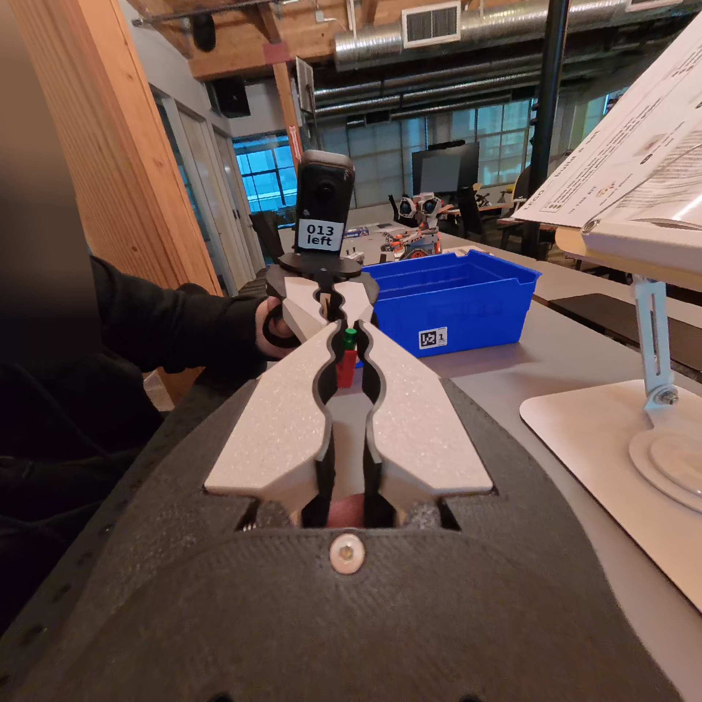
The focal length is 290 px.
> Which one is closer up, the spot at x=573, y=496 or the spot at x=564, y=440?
spot at x=573, y=496
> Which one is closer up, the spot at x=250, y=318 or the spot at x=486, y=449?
spot at x=486, y=449
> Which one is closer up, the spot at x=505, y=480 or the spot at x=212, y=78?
spot at x=505, y=480
